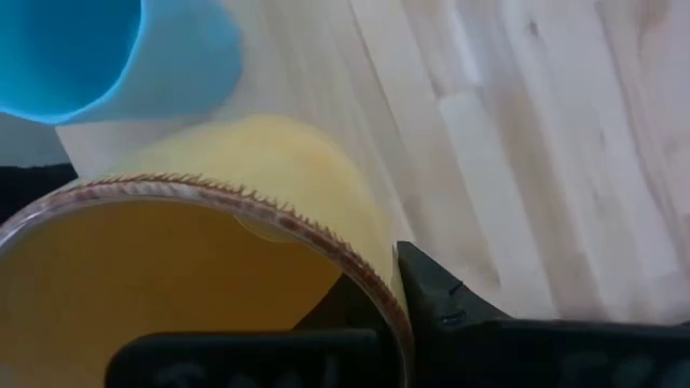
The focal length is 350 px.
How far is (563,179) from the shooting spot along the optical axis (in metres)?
0.336

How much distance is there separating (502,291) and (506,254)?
4.0 cm

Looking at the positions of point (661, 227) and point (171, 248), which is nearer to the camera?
point (171, 248)

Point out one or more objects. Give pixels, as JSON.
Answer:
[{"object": "blue mug", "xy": [97, 54]}]

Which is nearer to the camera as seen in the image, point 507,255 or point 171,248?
point 171,248

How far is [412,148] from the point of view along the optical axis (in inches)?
13.71

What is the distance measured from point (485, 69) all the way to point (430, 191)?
126 mm

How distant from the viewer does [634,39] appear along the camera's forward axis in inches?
12.14

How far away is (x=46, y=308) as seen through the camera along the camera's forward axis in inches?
3.73

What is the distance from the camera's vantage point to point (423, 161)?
13.74 inches

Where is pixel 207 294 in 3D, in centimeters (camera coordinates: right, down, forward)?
(-5.0, 3.6, 12.5)

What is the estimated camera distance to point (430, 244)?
36.2cm

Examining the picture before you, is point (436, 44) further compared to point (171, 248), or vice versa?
point (436, 44)

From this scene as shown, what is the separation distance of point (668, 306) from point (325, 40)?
43.1 centimetres

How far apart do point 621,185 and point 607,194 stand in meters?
0.014

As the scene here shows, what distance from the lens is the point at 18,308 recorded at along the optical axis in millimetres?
89

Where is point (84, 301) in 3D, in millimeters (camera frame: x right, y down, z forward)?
(-78, 32, 103)

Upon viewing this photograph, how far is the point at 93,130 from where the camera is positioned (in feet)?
0.782
